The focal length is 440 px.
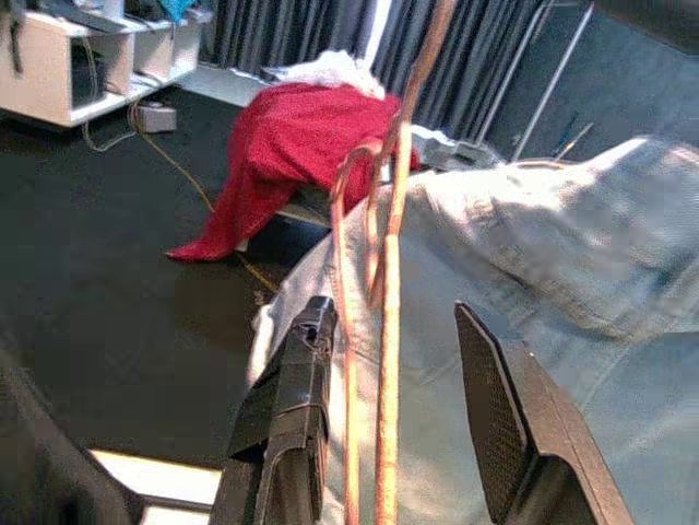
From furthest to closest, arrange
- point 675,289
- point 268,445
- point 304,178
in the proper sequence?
point 304,178 > point 675,289 > point 268,445

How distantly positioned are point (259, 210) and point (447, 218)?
1.001 metres

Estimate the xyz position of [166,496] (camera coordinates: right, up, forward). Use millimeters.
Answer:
(-326, -426, 787)

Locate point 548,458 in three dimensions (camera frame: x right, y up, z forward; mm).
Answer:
(30, -30, 66)

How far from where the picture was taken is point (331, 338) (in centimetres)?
9.2

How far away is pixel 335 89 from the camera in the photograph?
1.444 metres

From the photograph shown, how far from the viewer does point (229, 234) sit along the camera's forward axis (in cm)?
127.2

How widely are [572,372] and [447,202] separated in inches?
4.32

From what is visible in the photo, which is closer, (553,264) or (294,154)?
(553,264)

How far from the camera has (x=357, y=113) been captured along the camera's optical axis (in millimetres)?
1342

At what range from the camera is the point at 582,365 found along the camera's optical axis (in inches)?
8.36

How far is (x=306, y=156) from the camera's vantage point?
115.2 cm

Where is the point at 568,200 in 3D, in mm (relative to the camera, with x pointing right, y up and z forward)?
(105, 27, 210)

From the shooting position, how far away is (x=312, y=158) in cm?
116.0

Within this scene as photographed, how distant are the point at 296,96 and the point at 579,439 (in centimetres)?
140.8

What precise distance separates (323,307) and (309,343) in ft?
0.055

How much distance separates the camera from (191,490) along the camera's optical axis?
80.2cm

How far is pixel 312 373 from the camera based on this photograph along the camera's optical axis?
79mm

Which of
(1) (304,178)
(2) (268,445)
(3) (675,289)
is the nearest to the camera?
(2) (268,445)

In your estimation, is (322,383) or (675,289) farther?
(675,289)

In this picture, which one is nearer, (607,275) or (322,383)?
(322,383)

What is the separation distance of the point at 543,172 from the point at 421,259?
0.271 ft

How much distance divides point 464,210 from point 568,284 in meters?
0.067
